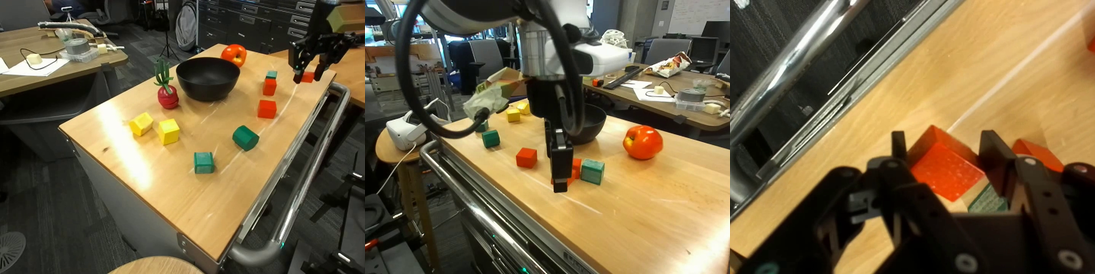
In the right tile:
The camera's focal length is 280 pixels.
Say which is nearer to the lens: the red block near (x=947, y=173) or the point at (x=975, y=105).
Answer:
the red block near (x=947, y=173)
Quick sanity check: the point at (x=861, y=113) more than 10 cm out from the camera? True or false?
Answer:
true
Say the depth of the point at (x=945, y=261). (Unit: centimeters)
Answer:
6.8 cm
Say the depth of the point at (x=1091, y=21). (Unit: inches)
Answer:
7.0 in
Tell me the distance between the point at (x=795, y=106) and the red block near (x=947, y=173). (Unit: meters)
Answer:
1.145 m
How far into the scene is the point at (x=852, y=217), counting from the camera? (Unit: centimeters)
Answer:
11.4 cm
